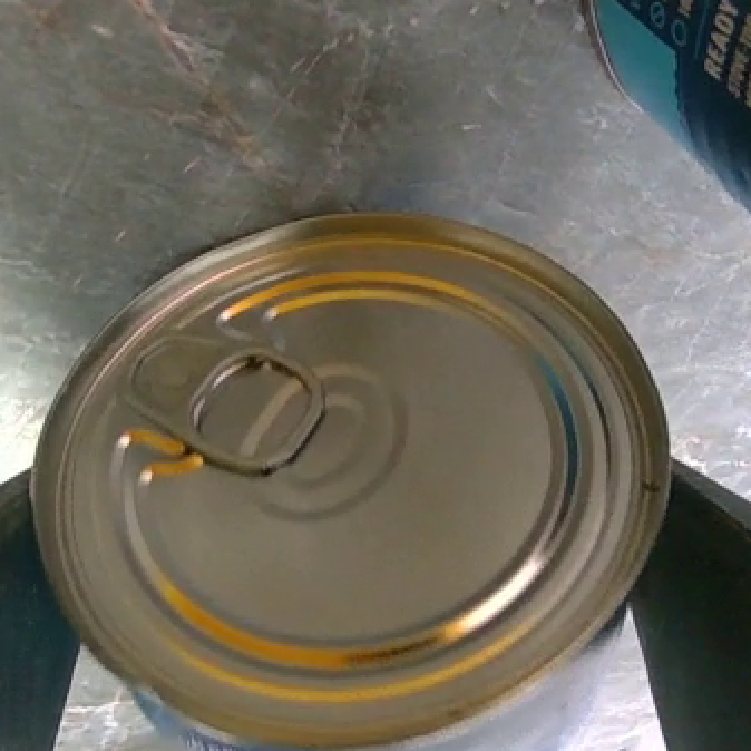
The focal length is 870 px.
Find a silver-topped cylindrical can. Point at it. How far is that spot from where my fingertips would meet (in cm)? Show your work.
Where the fingertips would meet: at (354, 471), depth ≈ 14.9 cm
Silver-topped cylindrical can: at (353, 469), depth ≈ 11.4 cm
Forward = object depth - fingertip depth = 11.4 - 14.9 = -3.5 cm
Right of the fingertips ≈ 0.0 cm
Down from the fingertips ≈ -0.4 cm
Straight-line distance = √(forward² + right² + down²) = √((-3.5)² + 0.0² + (-0.4)²) = 3.5 cm
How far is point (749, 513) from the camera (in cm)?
10.8
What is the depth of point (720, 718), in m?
0.104
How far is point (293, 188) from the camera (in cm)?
14.0
